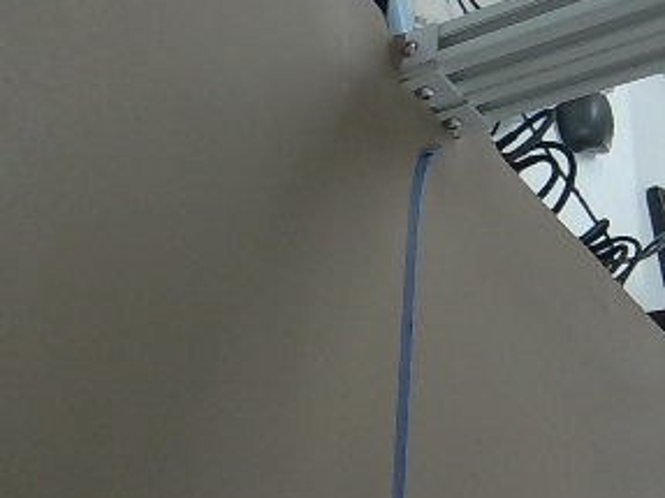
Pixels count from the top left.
pixel (351, 38) depth:
56 centimeters
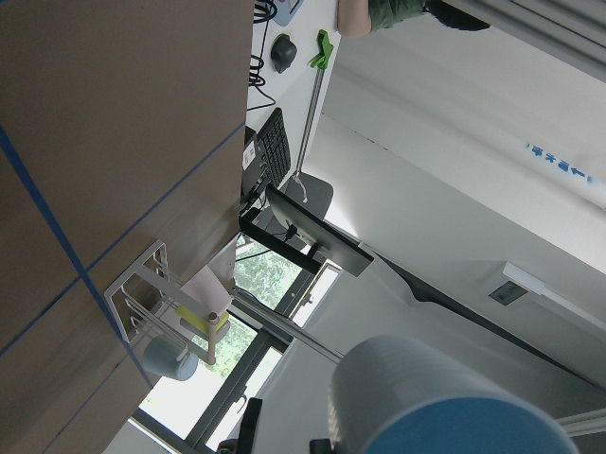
pixel (570, 57) depth:
45 centimeters
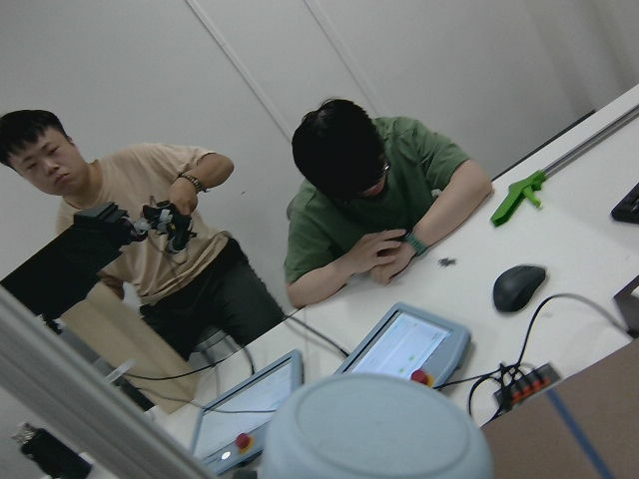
pixel (516, 35) depth:
218 centimeters
